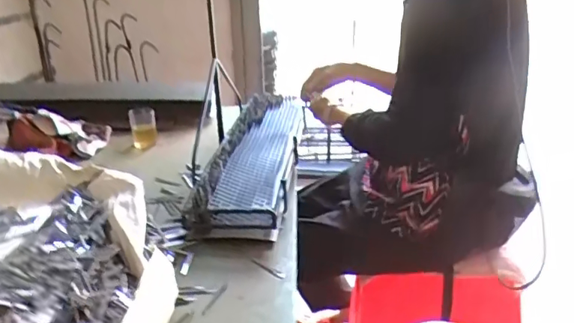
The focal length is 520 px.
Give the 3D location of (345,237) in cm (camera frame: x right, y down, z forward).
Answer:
(12.1, 15.9, 108.5)

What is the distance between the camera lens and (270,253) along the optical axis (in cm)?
80.0

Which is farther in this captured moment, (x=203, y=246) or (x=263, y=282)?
(x=203, y=246)

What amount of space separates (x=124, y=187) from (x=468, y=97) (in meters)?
0.61

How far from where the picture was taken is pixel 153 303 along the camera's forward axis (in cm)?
64.7

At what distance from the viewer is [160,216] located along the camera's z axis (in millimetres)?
919

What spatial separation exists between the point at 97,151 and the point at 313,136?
1606 millimetres

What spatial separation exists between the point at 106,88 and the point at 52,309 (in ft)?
4.28

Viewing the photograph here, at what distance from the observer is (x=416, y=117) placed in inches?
34.01

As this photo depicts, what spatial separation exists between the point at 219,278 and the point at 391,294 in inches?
14.69

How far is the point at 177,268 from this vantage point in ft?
2.55

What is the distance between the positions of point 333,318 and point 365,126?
0.78 m

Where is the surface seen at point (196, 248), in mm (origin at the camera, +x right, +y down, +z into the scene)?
(-140, 134, 809)

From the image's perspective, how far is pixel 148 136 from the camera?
129.7 centimetres

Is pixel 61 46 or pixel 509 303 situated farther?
pixel 61 46

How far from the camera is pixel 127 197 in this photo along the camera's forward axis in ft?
2.87

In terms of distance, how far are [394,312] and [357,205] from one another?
8.25 inches

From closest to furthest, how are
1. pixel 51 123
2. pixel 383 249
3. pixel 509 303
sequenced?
pixel 509 303 → pixel 383 249 → pixel 51 123

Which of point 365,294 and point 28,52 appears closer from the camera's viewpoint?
point 365,294

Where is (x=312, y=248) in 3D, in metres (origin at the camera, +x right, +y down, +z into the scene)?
(0.055, 0.191, 1.144)

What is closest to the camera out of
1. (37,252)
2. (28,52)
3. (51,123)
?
(37,252)

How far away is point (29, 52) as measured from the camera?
2.05 meters

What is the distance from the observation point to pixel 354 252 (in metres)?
1.12
